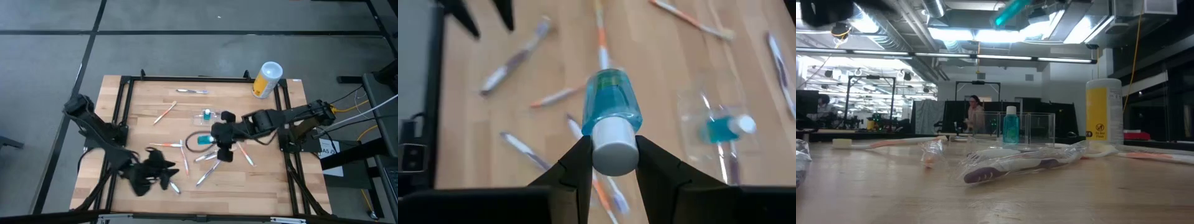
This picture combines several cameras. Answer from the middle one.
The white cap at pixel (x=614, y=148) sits 9.2 centimeters from the camera.
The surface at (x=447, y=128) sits 35.6 centimeters from the camera.
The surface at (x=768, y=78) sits 37.9 centimeters from the camera.
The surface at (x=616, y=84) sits 13.2 centimeters from the camera.
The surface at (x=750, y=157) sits 34.0 centimeters from the camera.
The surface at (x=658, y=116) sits 36.0 centimeters from the camera.
